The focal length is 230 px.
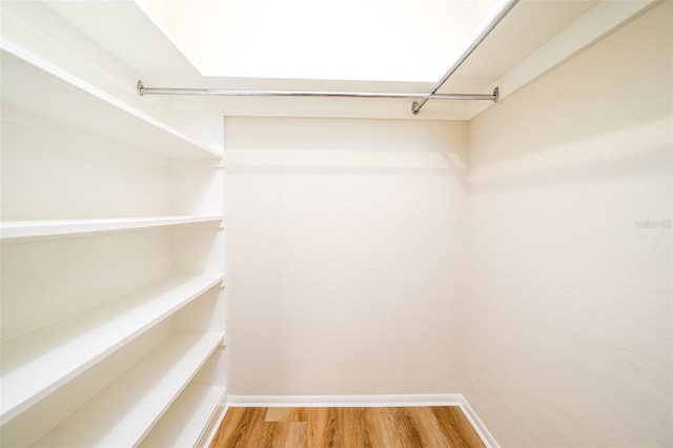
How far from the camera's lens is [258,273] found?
1584mm

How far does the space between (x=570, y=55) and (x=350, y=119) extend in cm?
104

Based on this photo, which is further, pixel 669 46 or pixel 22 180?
pixel 22 180

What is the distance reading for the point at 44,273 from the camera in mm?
845

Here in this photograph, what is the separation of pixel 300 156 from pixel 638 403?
177 cm

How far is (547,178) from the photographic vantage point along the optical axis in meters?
1.02

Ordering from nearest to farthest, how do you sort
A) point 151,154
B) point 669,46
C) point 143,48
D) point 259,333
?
point 669,46, point 143,48, point 151,154, point 259,333

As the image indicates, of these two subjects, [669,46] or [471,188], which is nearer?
[669,46]

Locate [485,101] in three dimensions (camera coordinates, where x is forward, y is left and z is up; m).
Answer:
(1.36, -0.87, 0.71)

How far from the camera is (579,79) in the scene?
35.0 inches

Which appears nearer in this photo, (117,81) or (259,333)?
(117,81)

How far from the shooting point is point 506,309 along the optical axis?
126 centimetres

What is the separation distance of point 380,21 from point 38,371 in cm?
226

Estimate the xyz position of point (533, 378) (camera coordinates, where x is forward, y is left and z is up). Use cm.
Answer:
(108, -92, -72)

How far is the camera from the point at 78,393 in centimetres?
94

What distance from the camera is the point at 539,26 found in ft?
3.01

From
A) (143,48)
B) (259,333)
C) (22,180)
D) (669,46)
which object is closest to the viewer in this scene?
(669,46)

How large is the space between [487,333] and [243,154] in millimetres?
1906

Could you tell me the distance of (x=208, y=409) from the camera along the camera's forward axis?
1408 mm

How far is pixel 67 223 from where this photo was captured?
64 centimetres

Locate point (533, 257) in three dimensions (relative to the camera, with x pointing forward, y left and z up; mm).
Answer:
(1089, -924, -155)

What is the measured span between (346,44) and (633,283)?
5.95 feet

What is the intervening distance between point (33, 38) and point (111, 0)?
30 centimetres
